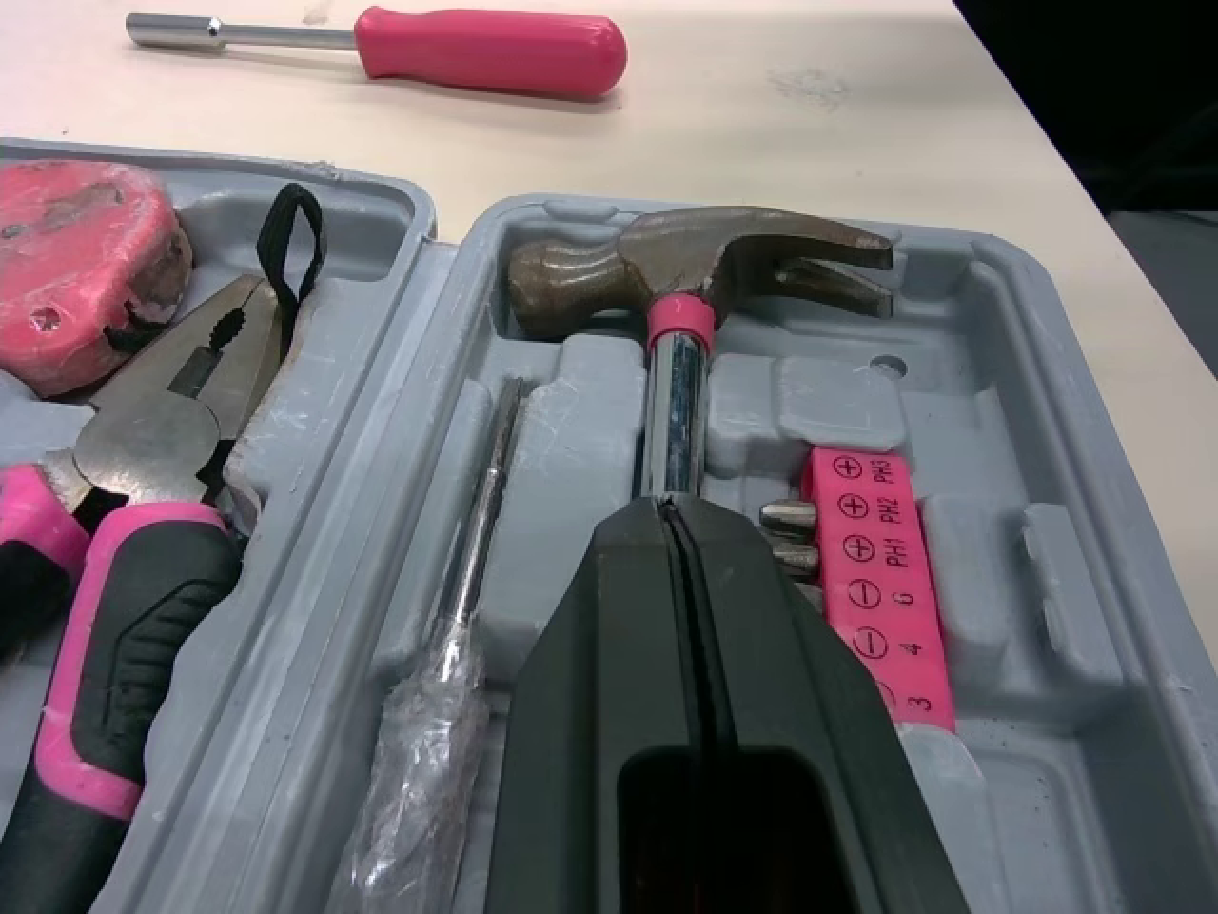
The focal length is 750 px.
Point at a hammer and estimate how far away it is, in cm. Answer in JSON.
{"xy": [695, 267], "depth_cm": 13.8}
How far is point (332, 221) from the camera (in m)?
0.165
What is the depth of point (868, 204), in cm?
20.0
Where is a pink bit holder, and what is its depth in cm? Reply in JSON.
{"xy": [864, 572], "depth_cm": 10.9}
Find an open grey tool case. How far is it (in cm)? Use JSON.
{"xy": [1038, 631], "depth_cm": 10.8}
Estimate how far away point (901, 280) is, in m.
0.159
